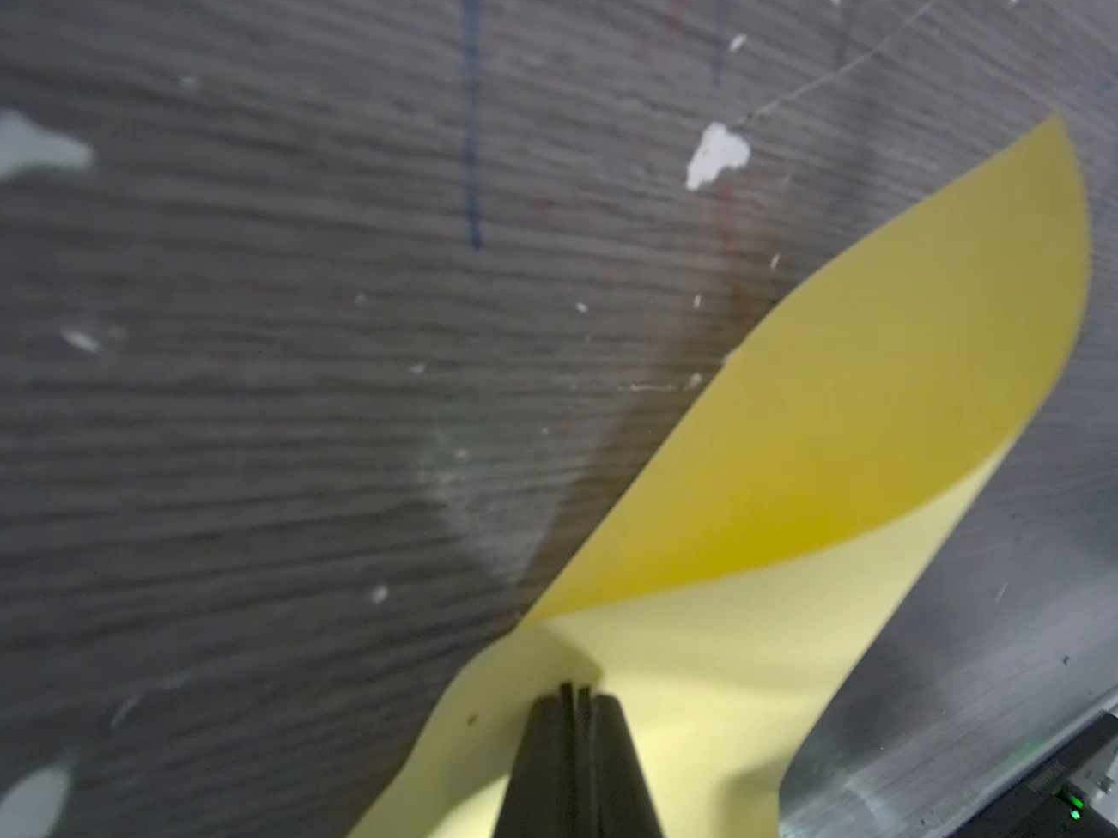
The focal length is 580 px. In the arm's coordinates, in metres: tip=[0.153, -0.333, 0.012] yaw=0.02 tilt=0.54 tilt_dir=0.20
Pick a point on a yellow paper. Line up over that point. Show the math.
Yellow paper: pixel (745, 571)
Spot straight below the gripper: (551, 734)
Gap right in the image ≈ 0.034 m
Gap up in the image ≈ 0.022 m
Image right, in the arm's axes = (cos(yaw), sin(yaw)) = (cos(0.02), sin(0.02)) = (1.000, 0.020)
Image up, in the arm's axes = (-sin(yaw), cos(yaw)) = (-0.020, 1.000)
Move = gap right · image right + gap up · image up = 0.034 · (1.000, 0.020) + 0.022 · (-0.020, 1.000) = (0.034, 0.023) m
New position = tip + move = (0.153, -0.333) + (0.034, 0.023) = (0.187, -0.310) m
Length of the move = √(0.034² + 0.023²) = 0.041 m
Lined up to begin with (within 0.02 m)? 0.041 ≥ 0.02, so no
